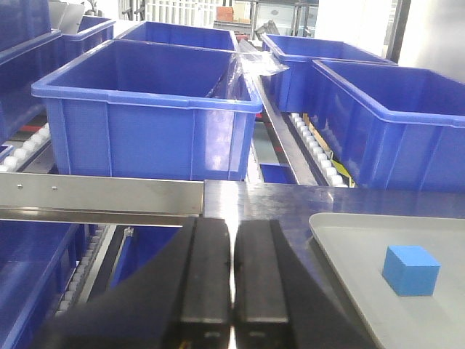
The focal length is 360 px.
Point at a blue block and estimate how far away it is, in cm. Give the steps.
Pixel: (410, 269)
Endpoints: (411, 246), (411, 295)
Span in the image = 295 - 246 = 49 px
Actual span ≈ 4.6 cm
Depth = focal length × actual span / span in the image = 360 × 4.6 / 49 = 33.8 cm
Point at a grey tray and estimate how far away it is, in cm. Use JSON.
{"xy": [354, 241], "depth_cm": 43.3}
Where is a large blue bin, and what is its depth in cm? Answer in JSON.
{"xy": [291, 87], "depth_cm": 103.2}
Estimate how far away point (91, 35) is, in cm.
105.4
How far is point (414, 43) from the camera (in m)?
1.288
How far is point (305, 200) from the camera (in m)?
0.548
